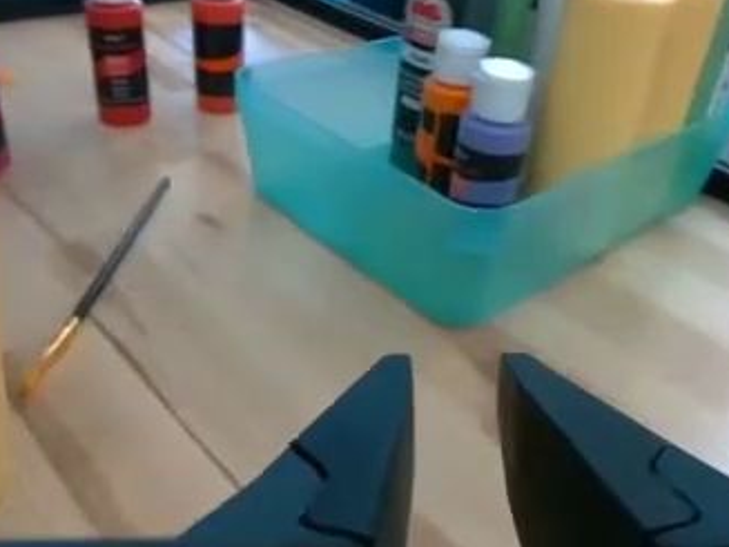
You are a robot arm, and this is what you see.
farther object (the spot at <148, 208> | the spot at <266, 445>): the spot at <148, 208>
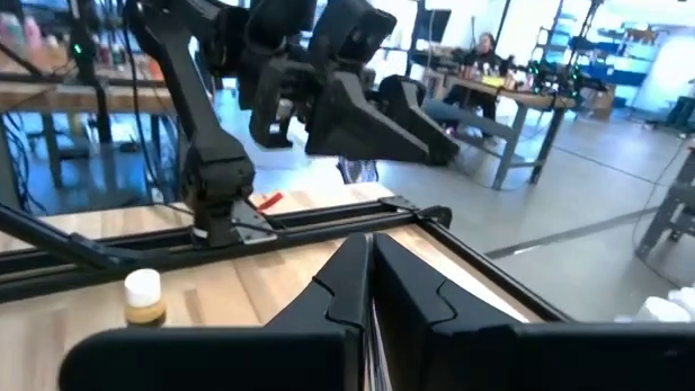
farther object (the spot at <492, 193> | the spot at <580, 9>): the spot at <580, 9>
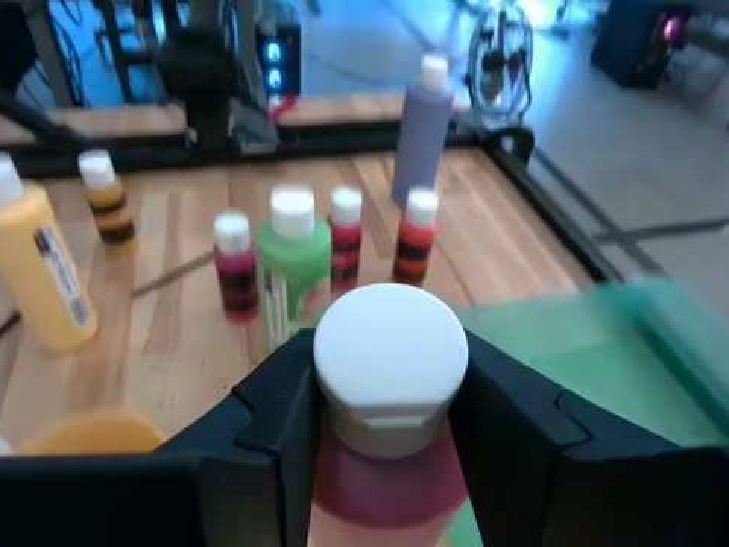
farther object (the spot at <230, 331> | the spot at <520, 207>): the spot at <520, 207>
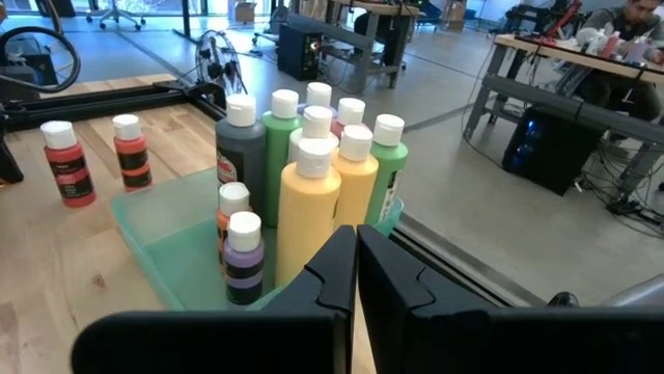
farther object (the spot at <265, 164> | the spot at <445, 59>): the spot at <445, 59>
